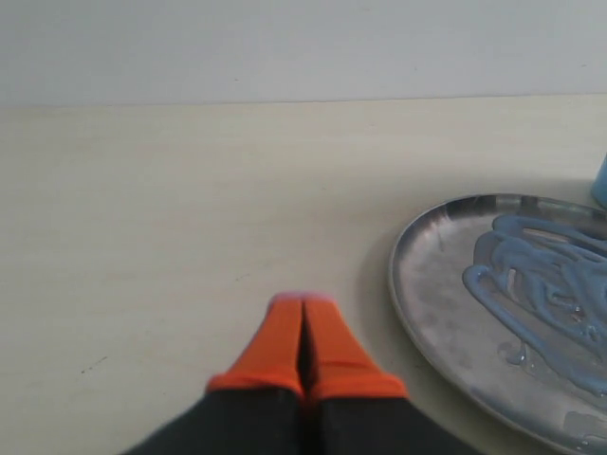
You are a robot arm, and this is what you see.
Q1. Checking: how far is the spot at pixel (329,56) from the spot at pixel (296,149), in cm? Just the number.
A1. 16.1

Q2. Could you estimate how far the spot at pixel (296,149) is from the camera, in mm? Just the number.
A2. 545

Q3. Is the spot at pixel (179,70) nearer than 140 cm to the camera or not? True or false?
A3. true

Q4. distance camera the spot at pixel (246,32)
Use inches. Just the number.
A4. 23.5

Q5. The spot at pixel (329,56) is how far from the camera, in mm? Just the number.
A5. 625

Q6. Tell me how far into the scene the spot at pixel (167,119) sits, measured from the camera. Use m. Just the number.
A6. 0.601

